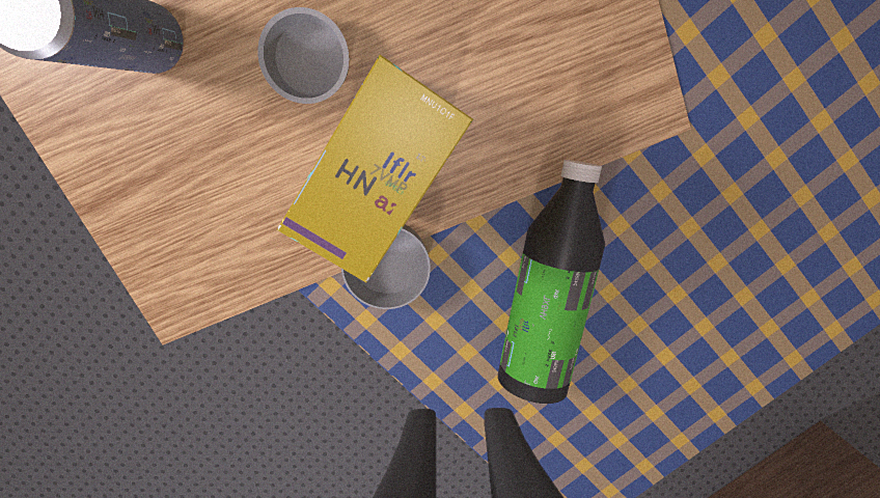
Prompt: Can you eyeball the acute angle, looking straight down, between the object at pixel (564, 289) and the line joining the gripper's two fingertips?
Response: 81 degrees.

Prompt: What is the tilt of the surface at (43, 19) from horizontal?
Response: 0 degrees.

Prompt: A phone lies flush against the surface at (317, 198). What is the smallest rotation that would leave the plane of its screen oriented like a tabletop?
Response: 0 degrees.

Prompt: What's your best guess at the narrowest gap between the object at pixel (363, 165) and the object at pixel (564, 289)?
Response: 9.7 cm.

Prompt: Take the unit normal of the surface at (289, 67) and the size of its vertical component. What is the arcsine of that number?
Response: 90 degrees.

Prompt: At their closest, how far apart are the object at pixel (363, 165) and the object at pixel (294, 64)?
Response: 3.2 cm.

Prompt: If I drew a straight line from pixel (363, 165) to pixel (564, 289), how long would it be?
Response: 21.9 cm.

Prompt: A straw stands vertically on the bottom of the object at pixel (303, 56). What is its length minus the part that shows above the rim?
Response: 2.1 cm.

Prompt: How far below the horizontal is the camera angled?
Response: 73 degrees.

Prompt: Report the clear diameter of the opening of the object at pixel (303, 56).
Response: 6.0 cm.

